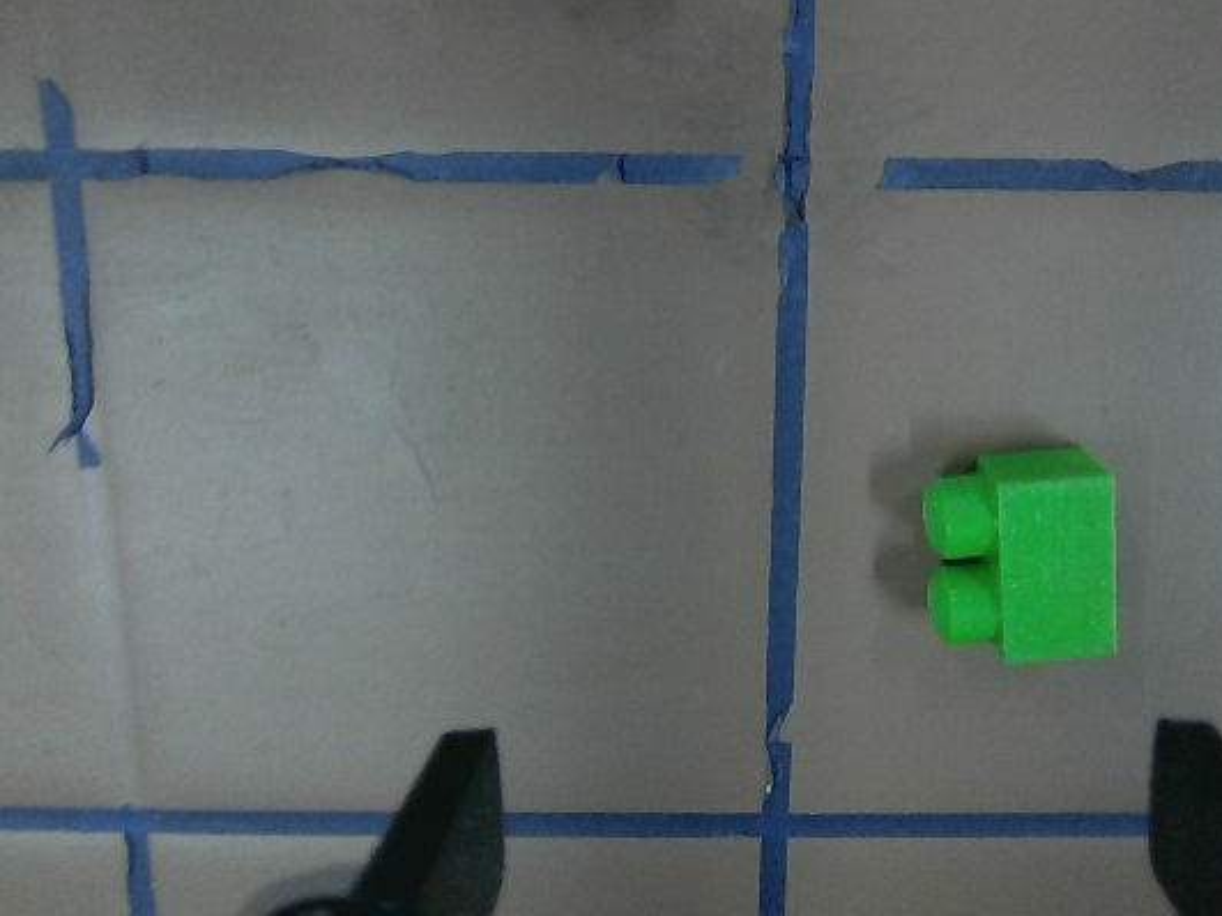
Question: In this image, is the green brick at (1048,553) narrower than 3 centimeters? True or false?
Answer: False

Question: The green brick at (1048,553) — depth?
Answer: 34 centimeters

